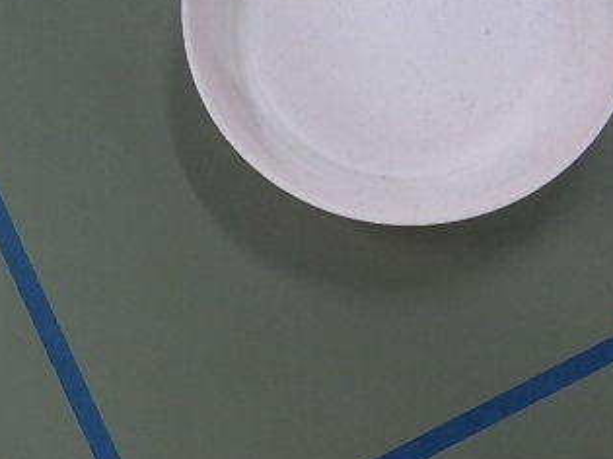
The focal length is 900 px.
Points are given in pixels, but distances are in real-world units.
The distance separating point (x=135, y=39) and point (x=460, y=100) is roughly 6.1 inches.
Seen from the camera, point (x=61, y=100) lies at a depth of 16.9 inches.
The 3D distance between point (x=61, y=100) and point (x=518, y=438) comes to 10.3 inches.
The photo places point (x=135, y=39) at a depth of 17.1 inches.
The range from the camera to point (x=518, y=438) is 15.4 inches.
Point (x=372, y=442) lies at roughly 15.4 inches from the camera.
